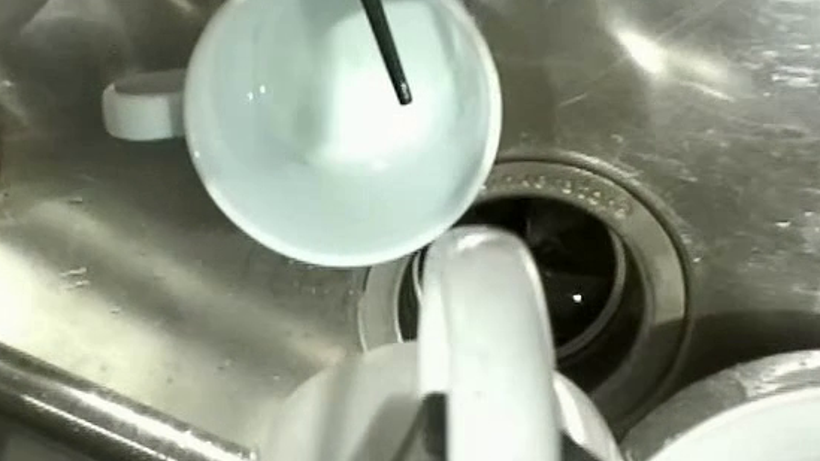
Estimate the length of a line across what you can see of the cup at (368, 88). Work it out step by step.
True span ≈ 8.8 cm
Edges: (217, 203), (468, 13)
Apparent span = √((468 − 217)² + (203 − 13)²) = 315 px
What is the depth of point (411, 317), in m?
0.40
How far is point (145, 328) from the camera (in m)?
0.42
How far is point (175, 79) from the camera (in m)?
0.33
